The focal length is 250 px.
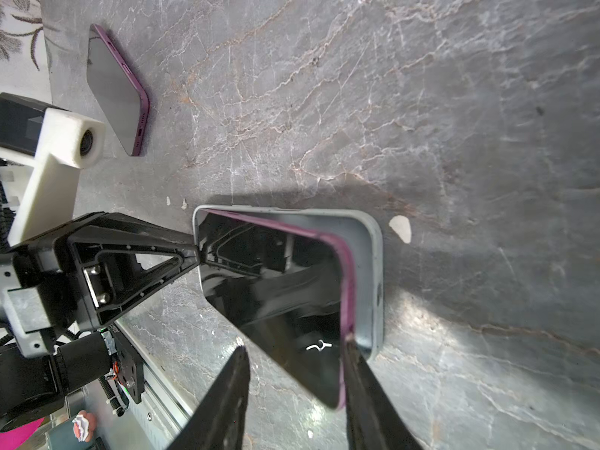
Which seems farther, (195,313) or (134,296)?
(195,313)

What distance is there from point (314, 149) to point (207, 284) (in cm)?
13.5

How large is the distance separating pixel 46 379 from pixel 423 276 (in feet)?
1.486

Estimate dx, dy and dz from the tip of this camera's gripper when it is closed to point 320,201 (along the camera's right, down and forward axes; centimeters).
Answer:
(1.5, -5.9, 4.5)

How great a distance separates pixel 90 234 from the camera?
0.168 m

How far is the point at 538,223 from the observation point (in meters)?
0.090

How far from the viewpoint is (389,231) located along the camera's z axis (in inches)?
4.76

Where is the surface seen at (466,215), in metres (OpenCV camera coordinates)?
(0.065, -0.004, 0.102)

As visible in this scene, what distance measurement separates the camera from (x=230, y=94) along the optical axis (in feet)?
0.565

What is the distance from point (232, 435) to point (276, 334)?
79 mm

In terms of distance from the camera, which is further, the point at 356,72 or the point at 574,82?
the point at 356,72

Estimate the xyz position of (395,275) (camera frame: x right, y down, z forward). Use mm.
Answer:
(45, 22, 123)

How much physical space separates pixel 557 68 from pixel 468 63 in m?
0.025

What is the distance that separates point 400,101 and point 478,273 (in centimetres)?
7.3

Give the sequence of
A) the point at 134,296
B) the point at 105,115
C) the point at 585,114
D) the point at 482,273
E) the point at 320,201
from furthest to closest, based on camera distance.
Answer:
the point at 105,115 → the point at 134,296 → the point at 320,201 → the point at 482,273 → the point at 585,114

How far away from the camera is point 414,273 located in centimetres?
11.7

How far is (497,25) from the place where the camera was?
88 millimetres

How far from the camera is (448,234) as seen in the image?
10.7 cm

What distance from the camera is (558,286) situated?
0.294 feet

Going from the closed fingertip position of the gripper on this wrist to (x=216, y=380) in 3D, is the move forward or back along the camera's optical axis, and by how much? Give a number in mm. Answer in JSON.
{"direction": "back", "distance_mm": 19}

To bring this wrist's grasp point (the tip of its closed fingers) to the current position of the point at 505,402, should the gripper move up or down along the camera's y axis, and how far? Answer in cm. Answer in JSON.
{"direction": "down", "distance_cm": 1.8}

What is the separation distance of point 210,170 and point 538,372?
20.8cm

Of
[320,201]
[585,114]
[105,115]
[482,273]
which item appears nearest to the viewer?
[585,114]

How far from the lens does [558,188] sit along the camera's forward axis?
0.280 ft

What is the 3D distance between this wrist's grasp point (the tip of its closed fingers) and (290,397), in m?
0.107

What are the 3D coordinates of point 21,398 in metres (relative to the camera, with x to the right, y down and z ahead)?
(-0.321, 0.186, 0.292)

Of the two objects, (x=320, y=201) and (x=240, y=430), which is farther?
(x=320, y=201)
